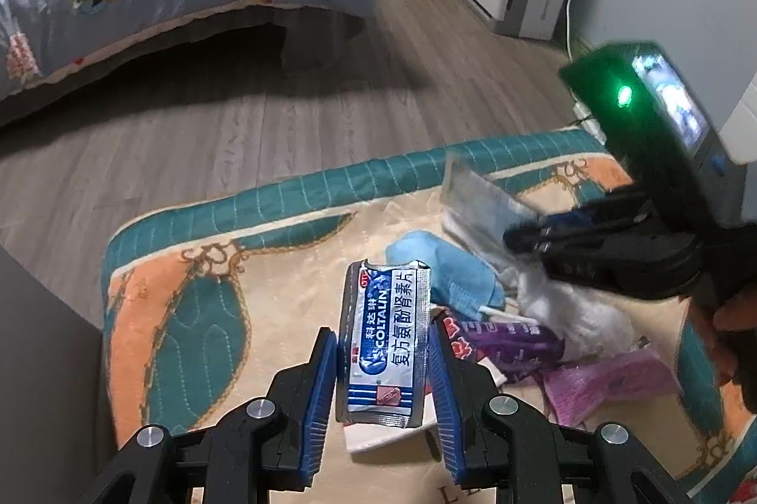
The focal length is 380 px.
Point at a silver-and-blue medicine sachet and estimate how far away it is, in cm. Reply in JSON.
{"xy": [383, 339], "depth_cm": 11.5}
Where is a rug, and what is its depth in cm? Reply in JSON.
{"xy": [189, 329], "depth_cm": 23.3}
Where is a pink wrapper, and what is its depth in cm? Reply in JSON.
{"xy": [602, 380], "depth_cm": 21.3}
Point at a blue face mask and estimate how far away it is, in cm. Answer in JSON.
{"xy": [450, 278], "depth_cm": 24.7}
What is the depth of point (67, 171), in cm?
62.4
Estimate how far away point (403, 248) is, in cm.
25.4
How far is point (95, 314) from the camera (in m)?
0.46
